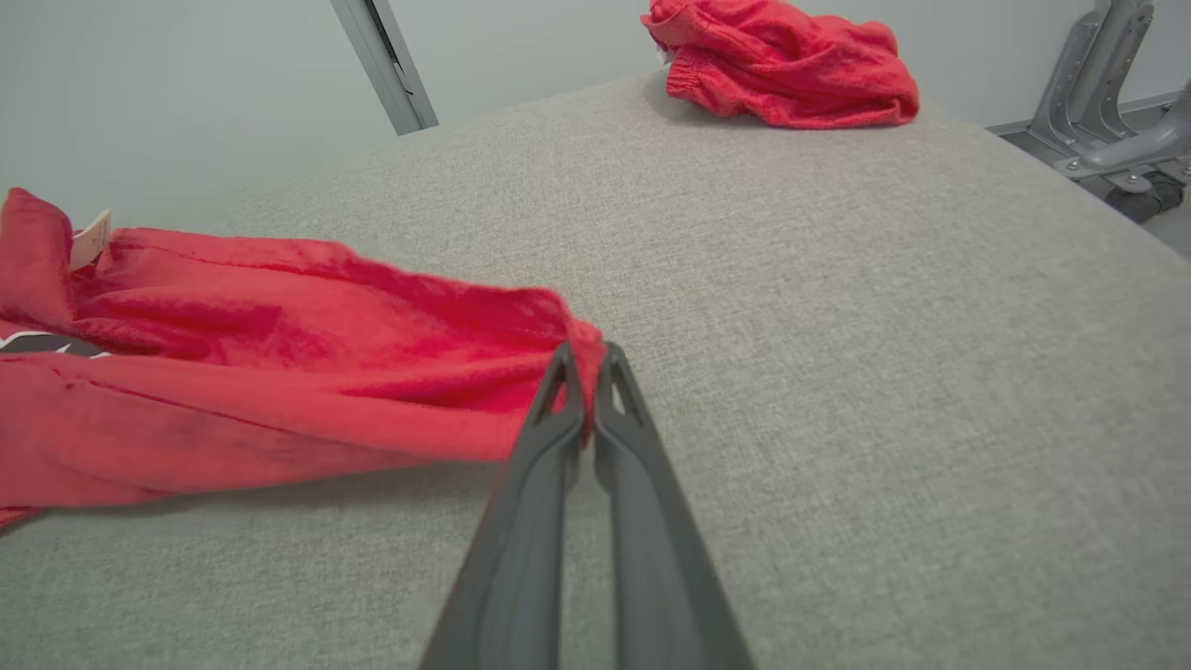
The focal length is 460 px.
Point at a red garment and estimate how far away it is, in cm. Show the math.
Pixel: (796, 68)
Edges: (672, 64), (903, 64)
Size in pixels = 903 - 672 = 231 px
Real size ≈ 12.8 cm
Depth = focal length · real size / size in pixels = 460 · 12.8 / 231 = 25.5 cm
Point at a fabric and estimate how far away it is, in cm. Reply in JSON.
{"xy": [895, 317], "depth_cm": 16.1}
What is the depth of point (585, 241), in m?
0.215
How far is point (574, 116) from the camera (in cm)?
32.4
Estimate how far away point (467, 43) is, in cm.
58.1
